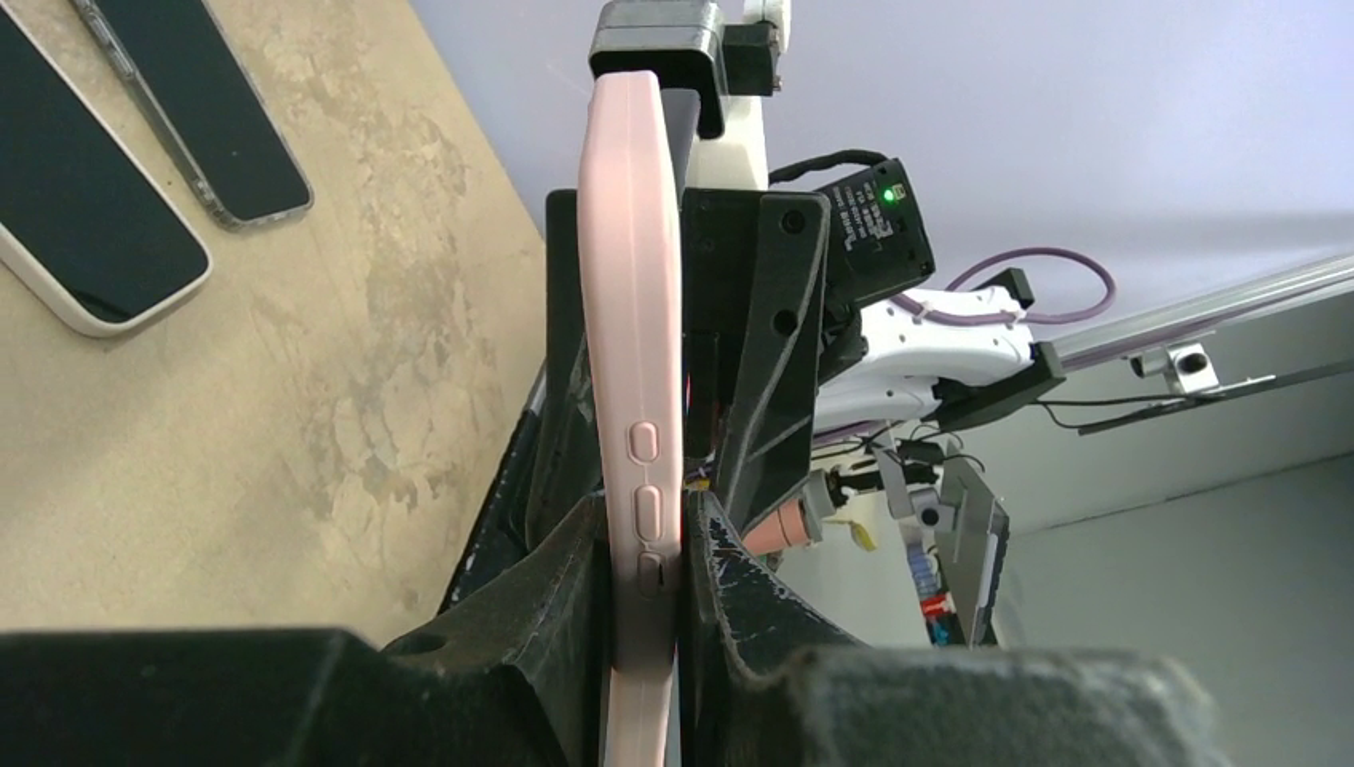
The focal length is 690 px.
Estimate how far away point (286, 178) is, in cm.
39.9
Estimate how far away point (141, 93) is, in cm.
32.9
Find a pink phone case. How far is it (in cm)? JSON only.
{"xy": [628, 190], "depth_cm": 8.4}
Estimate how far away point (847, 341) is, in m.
0.390
